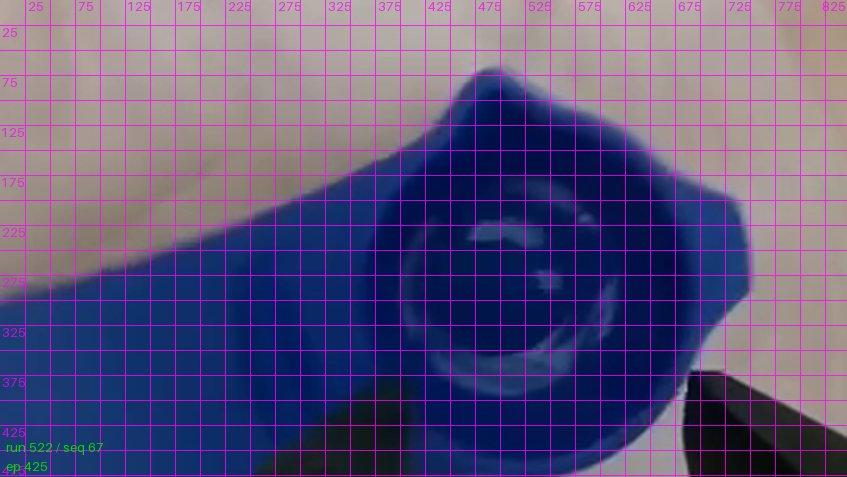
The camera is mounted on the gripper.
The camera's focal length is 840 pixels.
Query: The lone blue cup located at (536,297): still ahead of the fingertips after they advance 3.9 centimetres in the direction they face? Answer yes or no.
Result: No
